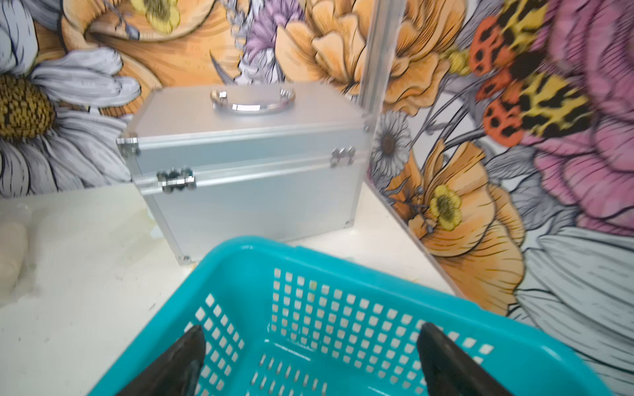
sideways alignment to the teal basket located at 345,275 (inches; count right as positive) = +1
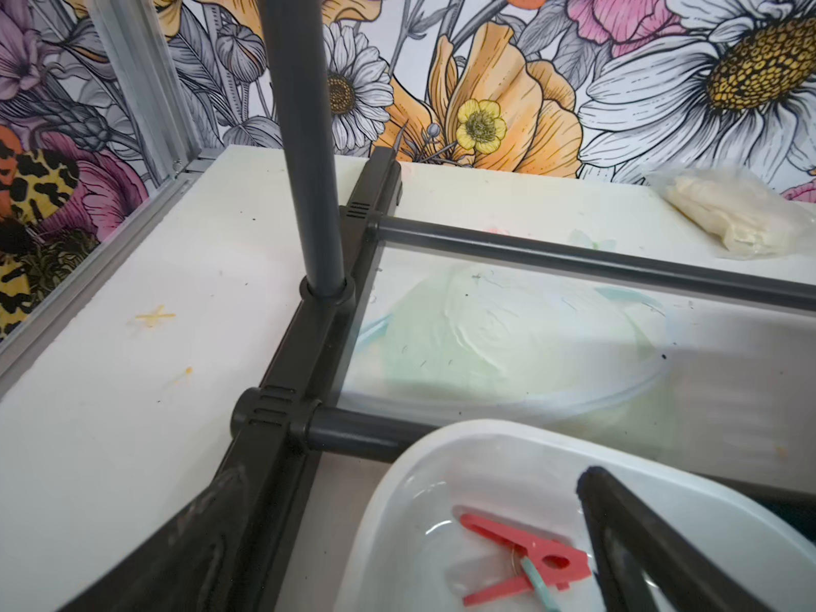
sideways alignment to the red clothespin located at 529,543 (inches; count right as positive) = +2
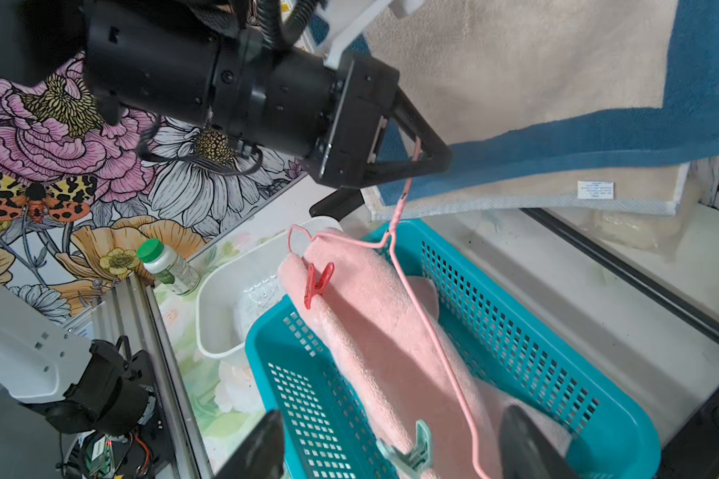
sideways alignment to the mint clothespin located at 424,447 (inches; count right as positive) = +1
